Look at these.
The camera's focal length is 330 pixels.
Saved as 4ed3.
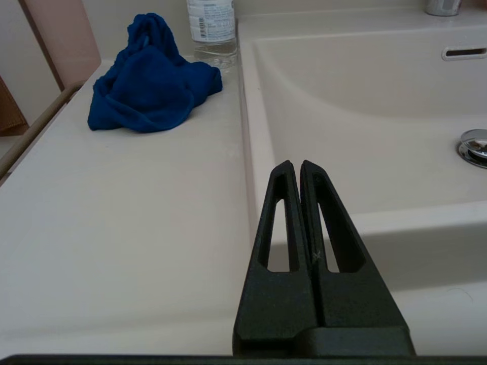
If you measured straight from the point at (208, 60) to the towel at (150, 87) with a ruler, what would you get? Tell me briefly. Approximately 159 millimetres.
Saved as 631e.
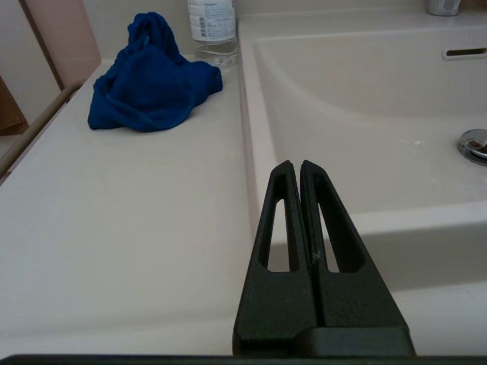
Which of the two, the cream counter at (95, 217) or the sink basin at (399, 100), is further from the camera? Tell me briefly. The sink basin sits farther back.
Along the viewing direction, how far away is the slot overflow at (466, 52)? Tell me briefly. The slot overflow at (466, 52) sits about 430 millimetres away.
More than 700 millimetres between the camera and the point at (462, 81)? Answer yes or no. No.
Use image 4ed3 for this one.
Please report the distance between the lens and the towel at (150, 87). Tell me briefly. Close to 359 millimetres.
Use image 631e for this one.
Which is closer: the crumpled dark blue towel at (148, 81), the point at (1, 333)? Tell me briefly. The point at (1, 333) sits closer.
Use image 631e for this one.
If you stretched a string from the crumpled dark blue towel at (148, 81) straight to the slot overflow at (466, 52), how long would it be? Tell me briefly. I get 415 millimetres.
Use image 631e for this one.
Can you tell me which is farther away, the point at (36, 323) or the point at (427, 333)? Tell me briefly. I think the point at (36, 323).
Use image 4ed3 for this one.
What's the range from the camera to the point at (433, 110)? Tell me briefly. Close to 457 millimetres.
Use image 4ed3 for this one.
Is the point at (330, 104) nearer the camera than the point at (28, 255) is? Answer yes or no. No.
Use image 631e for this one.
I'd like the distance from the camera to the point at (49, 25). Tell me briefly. Somewhere near 522 millimetres.
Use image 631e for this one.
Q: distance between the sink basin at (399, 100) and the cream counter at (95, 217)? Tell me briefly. 410 millimetres or so.
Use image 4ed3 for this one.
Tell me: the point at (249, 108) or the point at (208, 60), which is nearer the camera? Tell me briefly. Closer: the point at (249, 108)
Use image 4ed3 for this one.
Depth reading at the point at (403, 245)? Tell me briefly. 167 millimetres, roughly.
